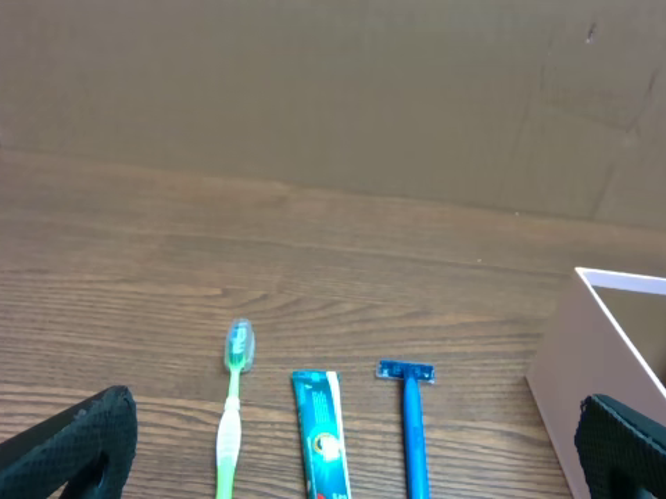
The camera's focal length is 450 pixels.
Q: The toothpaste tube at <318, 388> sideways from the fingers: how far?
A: 28 mm to the left.
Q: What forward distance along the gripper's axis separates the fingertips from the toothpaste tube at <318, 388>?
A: Approx. 159 mm.
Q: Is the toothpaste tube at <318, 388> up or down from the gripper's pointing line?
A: Down.
